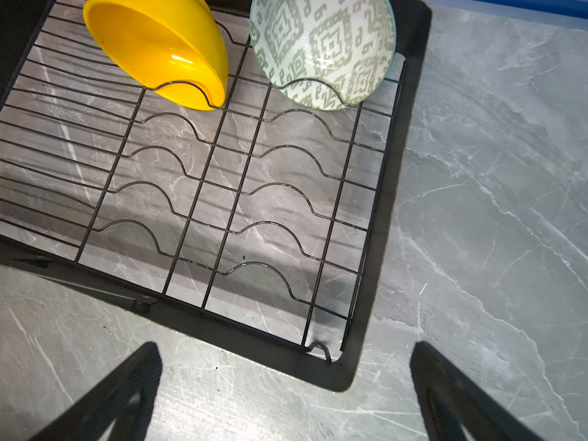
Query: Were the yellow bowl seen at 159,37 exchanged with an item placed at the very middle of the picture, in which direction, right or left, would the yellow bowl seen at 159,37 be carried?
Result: right
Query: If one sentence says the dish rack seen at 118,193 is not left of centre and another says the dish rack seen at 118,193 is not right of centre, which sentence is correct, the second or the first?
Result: the second
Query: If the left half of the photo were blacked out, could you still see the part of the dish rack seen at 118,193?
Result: no
